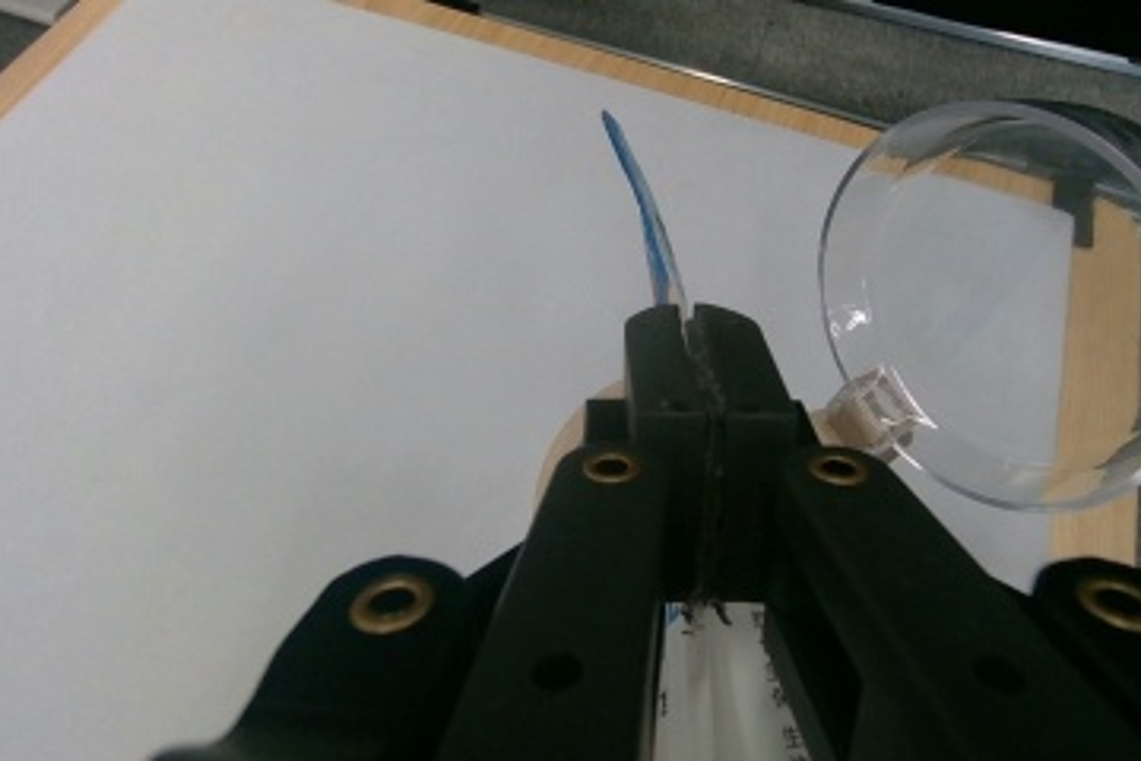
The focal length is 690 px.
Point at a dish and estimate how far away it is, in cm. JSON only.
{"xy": [1025, 302], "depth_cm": 31.3}
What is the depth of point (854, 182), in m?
0.140
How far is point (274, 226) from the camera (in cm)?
31.0
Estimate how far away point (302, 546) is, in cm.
25.1
